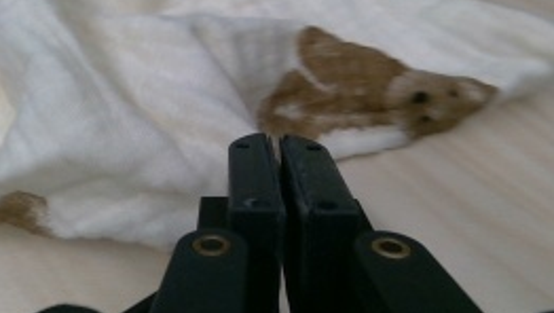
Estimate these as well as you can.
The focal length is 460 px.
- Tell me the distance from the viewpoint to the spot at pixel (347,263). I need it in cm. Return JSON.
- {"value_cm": 7.4}
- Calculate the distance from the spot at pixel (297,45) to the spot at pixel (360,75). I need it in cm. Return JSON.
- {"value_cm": 2.2}
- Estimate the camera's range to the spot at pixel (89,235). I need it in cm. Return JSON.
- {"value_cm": 11.5}
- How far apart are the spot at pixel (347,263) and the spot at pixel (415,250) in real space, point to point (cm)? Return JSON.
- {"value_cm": 1.0}
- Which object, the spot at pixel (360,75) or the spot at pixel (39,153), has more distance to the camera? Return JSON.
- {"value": "spot at pixel (360,75)"}
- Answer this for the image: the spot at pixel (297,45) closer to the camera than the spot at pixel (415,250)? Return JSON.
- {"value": false}
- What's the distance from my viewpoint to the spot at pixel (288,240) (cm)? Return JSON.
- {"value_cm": 8.0}
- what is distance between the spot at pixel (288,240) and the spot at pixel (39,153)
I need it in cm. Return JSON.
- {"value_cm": 6.0}
